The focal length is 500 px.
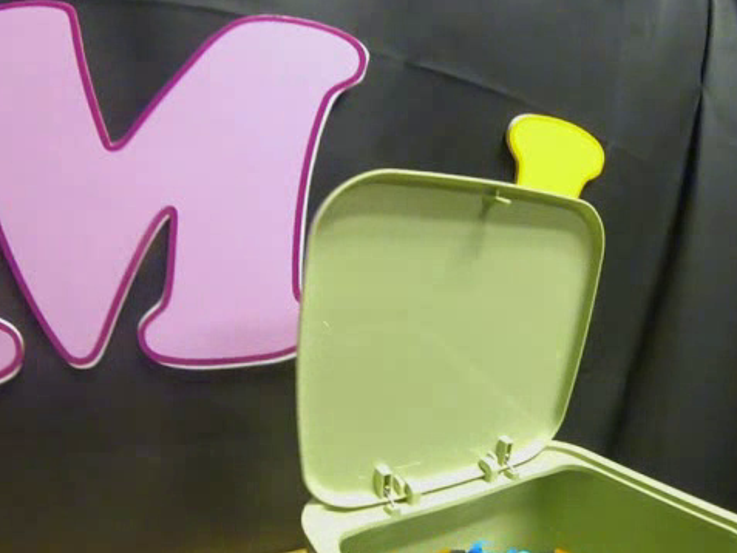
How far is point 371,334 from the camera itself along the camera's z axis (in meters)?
0.236

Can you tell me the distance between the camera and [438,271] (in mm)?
246

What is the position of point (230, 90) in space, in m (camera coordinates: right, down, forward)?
(-0.114, -0.162, 0.351)

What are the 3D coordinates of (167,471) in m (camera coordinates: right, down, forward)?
(-0.189, 0.182, 0.384)

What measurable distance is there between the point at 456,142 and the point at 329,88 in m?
0.138

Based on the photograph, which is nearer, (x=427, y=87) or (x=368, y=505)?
(x=368, y=505)

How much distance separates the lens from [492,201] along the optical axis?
0.251m

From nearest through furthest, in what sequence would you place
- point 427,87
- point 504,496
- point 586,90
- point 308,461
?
1. point 308,461
2. point 504,496
3. point 427,87
4. point 586,90

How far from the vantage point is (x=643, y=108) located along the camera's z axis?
1.931 feet

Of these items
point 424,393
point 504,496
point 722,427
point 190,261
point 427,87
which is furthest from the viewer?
point 722,427

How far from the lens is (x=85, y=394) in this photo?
33.9cm

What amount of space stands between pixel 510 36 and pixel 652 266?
459mm

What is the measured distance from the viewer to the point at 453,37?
42.4cm

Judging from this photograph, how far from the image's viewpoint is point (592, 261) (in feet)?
0.962

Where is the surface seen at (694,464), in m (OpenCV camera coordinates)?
(0.525, 0.349, 0.630)

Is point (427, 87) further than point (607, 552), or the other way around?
point (427, 87)

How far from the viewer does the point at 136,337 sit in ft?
1.159

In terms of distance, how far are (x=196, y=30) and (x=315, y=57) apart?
4.14 inches

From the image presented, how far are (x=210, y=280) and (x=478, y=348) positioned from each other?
0.218 m

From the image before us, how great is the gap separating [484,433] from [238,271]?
230 millimetres

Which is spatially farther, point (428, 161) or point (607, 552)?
point (428, 161)

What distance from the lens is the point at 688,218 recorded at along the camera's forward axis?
2.245 ft

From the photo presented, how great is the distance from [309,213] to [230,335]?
0.415ft
